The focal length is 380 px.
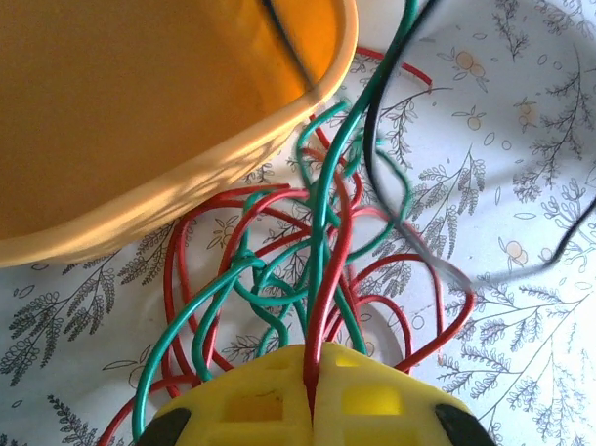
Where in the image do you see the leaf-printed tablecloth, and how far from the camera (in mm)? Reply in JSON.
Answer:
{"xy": [536, 136], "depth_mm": 219}

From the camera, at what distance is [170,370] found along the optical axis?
14.7 centimetres

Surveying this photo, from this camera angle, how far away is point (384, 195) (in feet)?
0.61

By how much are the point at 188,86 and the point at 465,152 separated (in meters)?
0.15

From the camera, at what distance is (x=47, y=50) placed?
0.17m

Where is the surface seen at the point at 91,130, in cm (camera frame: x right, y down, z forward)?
(-8.9, -4.0, 16.4)

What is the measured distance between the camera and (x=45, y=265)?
14.8 cm

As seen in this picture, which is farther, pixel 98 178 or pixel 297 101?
pixel 98 178

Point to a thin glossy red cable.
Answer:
(329, 278)

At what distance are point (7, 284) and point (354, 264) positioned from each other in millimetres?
139

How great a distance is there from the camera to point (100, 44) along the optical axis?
0.18 metres

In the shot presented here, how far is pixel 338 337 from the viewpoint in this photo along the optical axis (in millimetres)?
164

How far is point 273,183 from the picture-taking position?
17.7cm

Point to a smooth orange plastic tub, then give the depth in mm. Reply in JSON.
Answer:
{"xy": [135, 116], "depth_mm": 170}

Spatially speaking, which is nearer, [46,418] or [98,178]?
[46,418]

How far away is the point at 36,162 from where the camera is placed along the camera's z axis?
0.511ft

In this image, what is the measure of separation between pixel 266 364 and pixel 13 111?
157 mm

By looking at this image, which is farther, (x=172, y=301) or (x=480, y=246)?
(x=480, y=246)

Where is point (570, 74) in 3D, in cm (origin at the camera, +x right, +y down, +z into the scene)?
(17.5, -9.6, 23.9)

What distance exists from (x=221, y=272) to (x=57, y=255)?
0.07 meters
